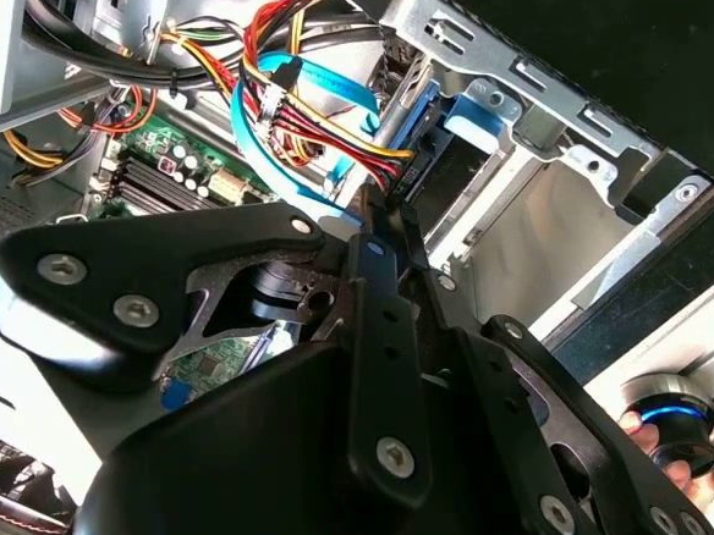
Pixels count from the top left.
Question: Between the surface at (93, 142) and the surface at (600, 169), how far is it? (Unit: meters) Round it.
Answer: 0.30 m.

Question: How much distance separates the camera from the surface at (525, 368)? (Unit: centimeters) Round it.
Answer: 11 cm.

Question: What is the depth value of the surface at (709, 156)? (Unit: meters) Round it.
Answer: 0.12 m.

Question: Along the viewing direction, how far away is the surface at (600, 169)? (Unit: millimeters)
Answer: 143 mm.

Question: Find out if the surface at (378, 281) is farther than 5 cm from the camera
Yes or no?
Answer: Yes.

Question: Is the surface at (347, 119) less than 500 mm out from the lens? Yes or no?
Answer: Yes.

